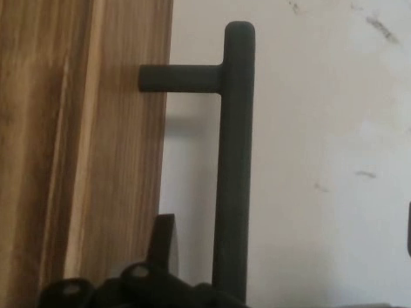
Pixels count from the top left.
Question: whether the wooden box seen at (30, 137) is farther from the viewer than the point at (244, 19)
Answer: No.

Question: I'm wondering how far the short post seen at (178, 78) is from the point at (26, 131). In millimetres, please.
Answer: 88 millimeters.

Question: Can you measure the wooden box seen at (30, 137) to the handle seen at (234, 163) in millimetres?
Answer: 96 millimeters.

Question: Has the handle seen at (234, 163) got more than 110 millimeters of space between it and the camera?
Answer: Yes.

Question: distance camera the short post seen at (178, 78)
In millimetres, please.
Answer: 249 millimeters.

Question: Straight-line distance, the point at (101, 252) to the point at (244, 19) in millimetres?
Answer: 180 millimeters.

